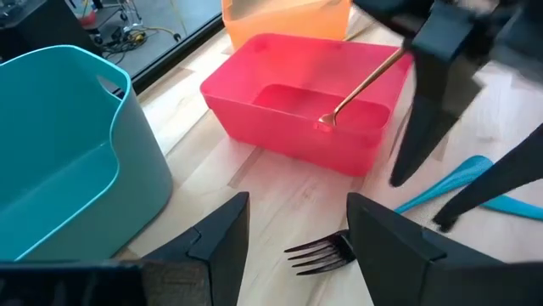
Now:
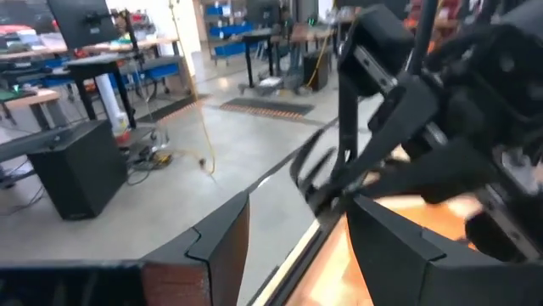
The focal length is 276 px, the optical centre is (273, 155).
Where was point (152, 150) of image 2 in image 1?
[124, 31]
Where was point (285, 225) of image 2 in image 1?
hidden
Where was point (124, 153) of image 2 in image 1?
[94, 36]
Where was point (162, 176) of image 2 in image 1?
[138, 55]
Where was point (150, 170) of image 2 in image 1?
[125, 51]
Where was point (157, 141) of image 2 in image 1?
[128, 21]
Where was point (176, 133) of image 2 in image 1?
[148, 12]
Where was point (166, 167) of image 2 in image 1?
[141, 46]
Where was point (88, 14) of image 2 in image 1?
out of view
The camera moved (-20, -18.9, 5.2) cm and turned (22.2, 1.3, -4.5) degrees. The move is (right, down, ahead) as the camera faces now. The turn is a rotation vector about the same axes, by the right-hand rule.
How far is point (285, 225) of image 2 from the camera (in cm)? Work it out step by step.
Same point in image 1: hidden, so can't triangulate
Estimated depth ≈ 179.2 cm
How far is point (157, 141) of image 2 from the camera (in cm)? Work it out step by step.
Same point in image 1: (128, 21)
Lens distortion: small
With the camera's turn undone = (128, 21) rotated by (-22.2, -1.3, 4.5) degrees = (142, 127)
Shift in x = 142 - 157 = -15 px
Pixels from centre = 142 - 273 = -131 px
Depth = (focal length × move right - pixels from centre × move ahead) / shift = (276 × (-20) - (-131) × 5.2) / (-15) = (-5520 - (-681.2)) / (-15) = -4838.8 / (-15) = 322.6 cm
